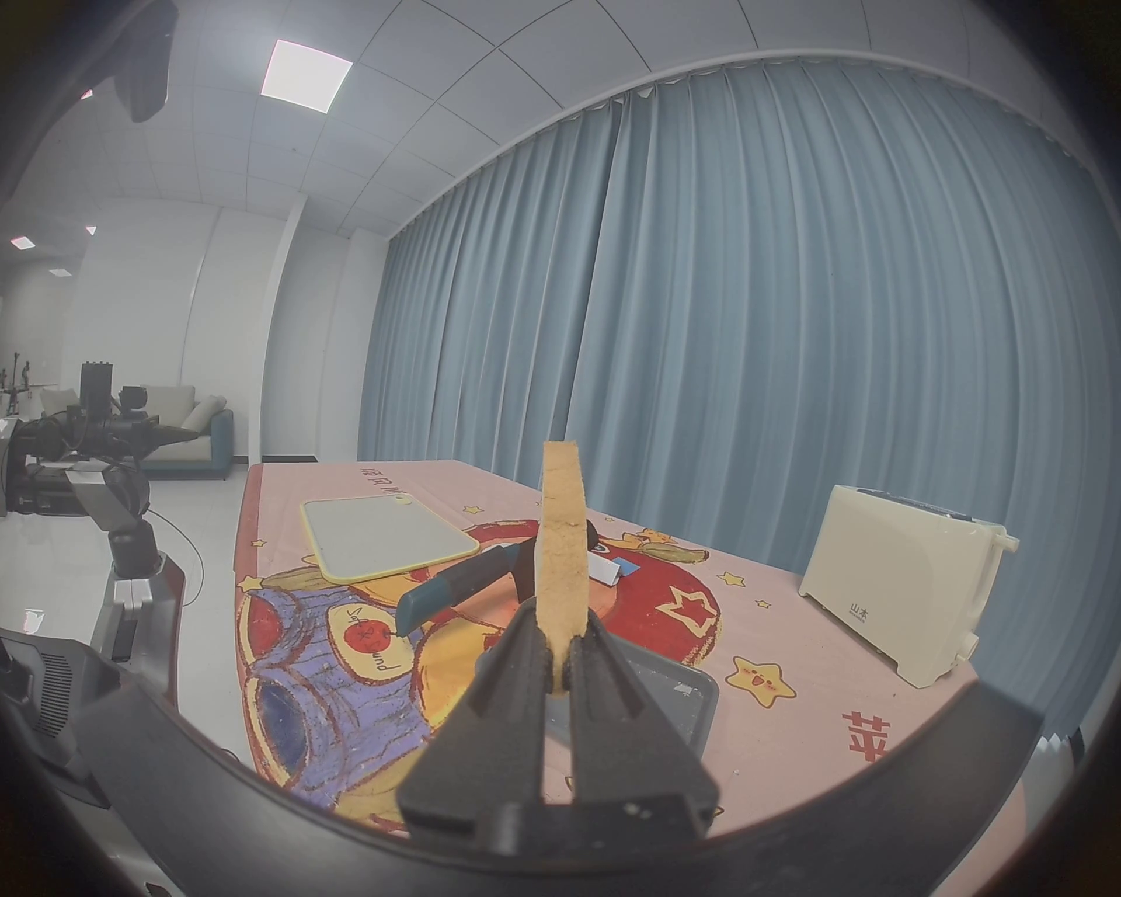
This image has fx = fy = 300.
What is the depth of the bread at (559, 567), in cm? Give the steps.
Real span: about 1.4 cm
Edges: (535, 567), (588, 567)
Apparent span = 588 - 535 = 53 px
Distance from the camera = focal length * real span / apparent span = 300 * 1.4 / 53 = 7.9 cm
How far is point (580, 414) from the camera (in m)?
1.207
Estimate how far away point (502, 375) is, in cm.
155.2
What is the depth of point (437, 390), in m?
1.965
